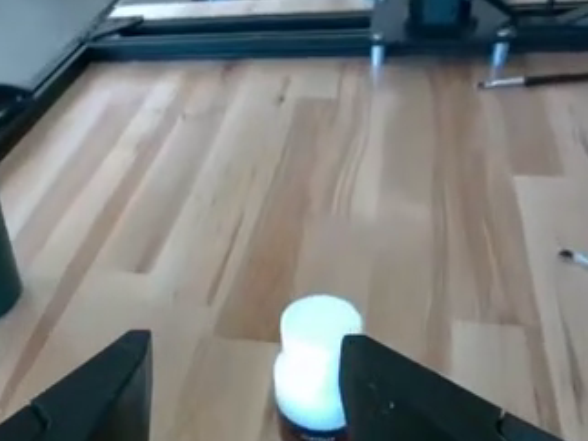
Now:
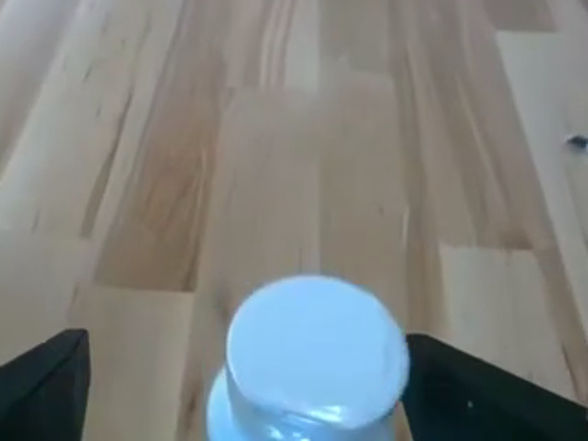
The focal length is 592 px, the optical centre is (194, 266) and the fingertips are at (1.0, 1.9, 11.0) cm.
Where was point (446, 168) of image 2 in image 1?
[464, 270]
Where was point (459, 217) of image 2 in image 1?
[469, 302]
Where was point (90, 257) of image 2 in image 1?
[211, 319]
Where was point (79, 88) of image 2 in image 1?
[207, 211]
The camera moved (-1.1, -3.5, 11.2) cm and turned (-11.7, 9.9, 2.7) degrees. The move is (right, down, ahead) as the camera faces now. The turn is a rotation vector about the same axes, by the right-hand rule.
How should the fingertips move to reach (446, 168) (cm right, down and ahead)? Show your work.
Match in image 1: (464, 270)
Lens distortion: small
With the camera's turn undone = (464, 270) rotated by (11.7, -9.9, -2.7) degrees = (349, 141)
Parallax in x = 349 - 446 = -97 px
Pixels from centre = 349 - 194 = 155 px
Depth = (focal length * move right - pixels from centre * move ahead) / parallax = (592 * (-1.1) - 155 * 11.2) / (-97) = (-651.2 - 1736) / (-97) = -2387.2 / (-97) = 24.6 cm
Right of the camera = (x - centre x) * depth / focal length = (446 - 194) * 24.6 / 592 = 10.5 cm
Down from the camera = (y - centre y) * depth / focal length = (168 - 266) * 24.6 / 592 = -4.1 cm
Offset = (right, down, depth) - fingertips = (10.5, -4.1, 24.6) - (1.0, 1.9, 11.0) = (9.5, -6.0, 13.6) cm
Between the fingers? no
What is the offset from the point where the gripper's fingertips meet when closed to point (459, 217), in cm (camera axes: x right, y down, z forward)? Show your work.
Match in image 1: (469, 302)
Lens distortion: small
With the camera's turn undone = (469, 302) rotated by (11.7, -9.9, -2.7) degrees = (353, 172)
Parallax in x = 353 - 459 = -106 px
Pixels from centre = 353 - 194 = 159 px
Depth = (focal length * move right - pixels from centre * move ahead) / parallax = (592 * (-1.1) - 159 * 11.2) / (-106) = (-651.2 - 1780.8) / (-106) = -2432 / (-106) = 22.9 cm
Right of the camera = (x - centre x) * depth / focal length = (459 - 194) * 22.9 / 592 = 10.3 cm
Down from the camera = (y - centre y) * depth / focal length = (217 - 266) * 22.9 / 592 = -1.9 cm
Offset = (right, down, depth) - fingertips = (10.3, -1.9, 22.9) - (1.0, 1.9, 11.0) = (9.3, -3.8, 11.9) cm
Between the fingers? no
